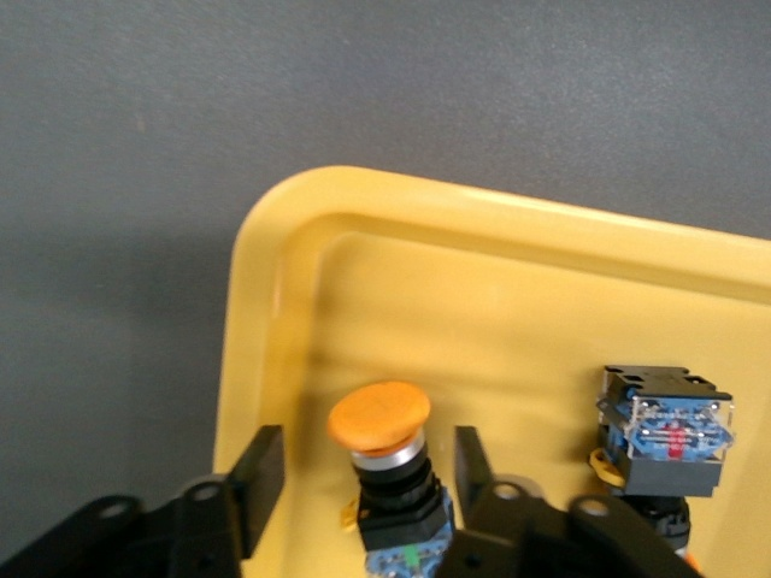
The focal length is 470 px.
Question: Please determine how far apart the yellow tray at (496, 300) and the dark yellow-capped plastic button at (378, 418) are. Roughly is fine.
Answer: 6 centimetres

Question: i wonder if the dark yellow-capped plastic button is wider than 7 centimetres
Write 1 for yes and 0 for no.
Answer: 0

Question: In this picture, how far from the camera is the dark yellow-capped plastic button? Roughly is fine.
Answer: 17 centimetres

